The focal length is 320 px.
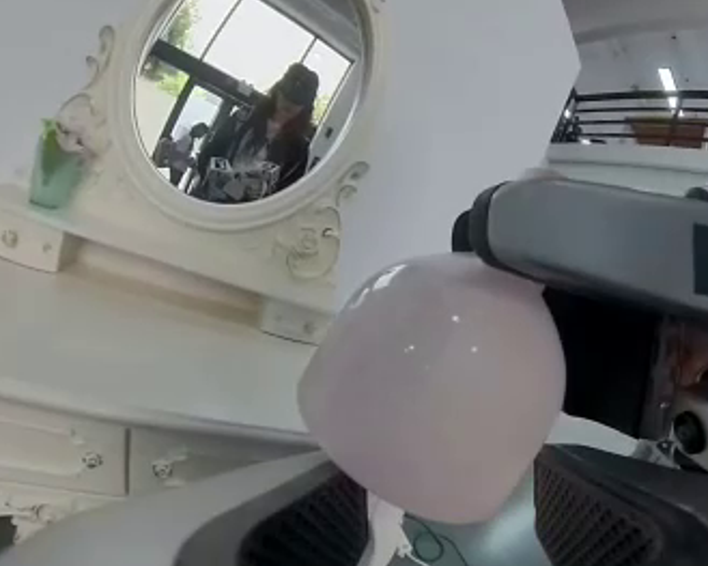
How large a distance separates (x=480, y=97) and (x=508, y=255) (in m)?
0.951

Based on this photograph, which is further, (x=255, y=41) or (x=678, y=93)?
(x=678, y=93)

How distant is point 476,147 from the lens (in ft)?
2.812

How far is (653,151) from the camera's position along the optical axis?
6.372 feet

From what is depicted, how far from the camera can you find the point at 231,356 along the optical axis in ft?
2.031

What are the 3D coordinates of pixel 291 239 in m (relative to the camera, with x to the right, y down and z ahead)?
(-0.138, -0.093, 0.733)

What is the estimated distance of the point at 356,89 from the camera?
0.716 metres

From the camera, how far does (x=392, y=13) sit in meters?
0.633

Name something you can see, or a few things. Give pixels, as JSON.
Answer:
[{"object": "oval mirror", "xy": [250, 82]}]

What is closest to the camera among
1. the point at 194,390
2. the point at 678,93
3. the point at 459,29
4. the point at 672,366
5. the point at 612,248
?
the point at 612,248

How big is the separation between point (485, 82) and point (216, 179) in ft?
2.466

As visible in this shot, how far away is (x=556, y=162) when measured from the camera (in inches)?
116.13

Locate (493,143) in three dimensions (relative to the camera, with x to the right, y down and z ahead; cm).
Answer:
(40.6, -44.0, 88.2)

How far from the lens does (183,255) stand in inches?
24.40

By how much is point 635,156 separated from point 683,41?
318.9cm

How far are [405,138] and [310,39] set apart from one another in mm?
315

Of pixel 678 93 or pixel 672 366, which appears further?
pixel 678 93

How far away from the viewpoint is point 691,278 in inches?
2.08
